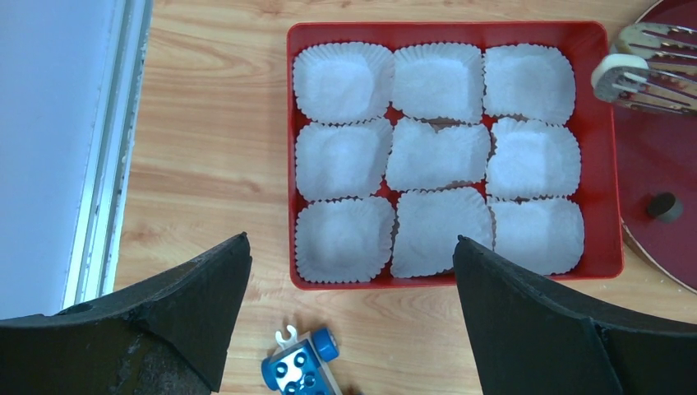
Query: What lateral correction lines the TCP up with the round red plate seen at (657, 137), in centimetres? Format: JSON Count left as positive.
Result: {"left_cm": -28.2}
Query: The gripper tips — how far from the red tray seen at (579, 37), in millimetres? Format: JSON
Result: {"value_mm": 279}
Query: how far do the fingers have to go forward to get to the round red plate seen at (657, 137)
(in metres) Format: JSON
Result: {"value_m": 0.172}
